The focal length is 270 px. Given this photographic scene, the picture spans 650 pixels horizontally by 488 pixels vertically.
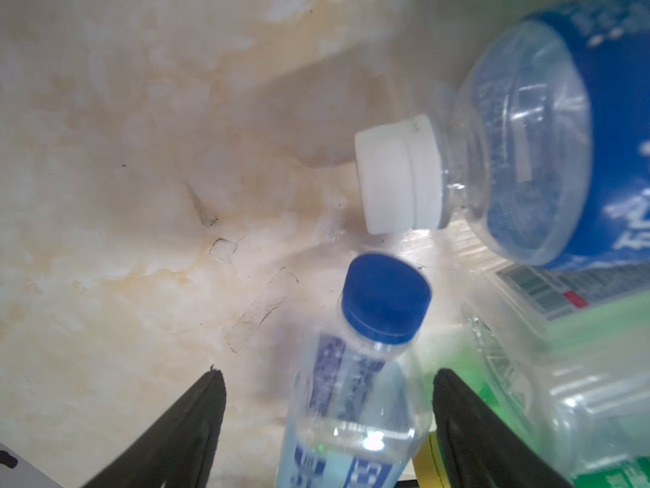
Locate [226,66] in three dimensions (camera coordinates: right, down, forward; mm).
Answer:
(-37, -62, 99)

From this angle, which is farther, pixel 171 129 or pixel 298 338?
pixel 298 338

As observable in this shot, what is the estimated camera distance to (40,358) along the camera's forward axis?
189mm

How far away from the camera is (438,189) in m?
0.068

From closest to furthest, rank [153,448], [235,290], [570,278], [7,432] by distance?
[153,448] → [570,278] → [235,290] → [7,432]

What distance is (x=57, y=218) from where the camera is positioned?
136mm

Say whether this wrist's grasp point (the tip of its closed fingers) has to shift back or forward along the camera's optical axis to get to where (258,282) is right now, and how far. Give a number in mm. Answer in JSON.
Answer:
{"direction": "forward", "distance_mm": 49}

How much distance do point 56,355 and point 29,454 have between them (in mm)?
153

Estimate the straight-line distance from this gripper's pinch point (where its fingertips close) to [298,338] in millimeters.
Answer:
67

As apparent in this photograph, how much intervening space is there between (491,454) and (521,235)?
0.159 ft

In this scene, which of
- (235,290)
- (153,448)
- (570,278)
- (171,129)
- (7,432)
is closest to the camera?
(153,448)

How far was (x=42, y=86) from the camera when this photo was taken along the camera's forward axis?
0.107 metres

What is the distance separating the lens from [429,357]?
0.531 feet

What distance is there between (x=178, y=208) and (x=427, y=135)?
0.113 meters

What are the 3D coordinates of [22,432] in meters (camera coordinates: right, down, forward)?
(-0.253, 0.147, 0.236)

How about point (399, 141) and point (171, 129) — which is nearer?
point (399, 141)

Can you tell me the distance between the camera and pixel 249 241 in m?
0.134

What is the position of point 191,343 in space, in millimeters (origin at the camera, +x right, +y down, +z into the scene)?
(-83, 57, 171)

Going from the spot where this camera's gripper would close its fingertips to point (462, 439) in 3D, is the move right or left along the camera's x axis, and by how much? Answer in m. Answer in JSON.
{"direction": "right", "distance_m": 0.039}

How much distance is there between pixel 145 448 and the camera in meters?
0.064

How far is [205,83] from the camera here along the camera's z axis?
0.337 feet

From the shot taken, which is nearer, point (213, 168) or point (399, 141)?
point (399, 141)

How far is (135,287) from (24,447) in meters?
0.236

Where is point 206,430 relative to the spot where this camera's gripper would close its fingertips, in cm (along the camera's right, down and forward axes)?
(-3.6, 0.7, -1.0)

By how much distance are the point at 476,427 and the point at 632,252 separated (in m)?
0.051

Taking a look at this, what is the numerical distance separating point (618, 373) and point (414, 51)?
107 mm

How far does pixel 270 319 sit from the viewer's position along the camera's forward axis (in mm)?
157
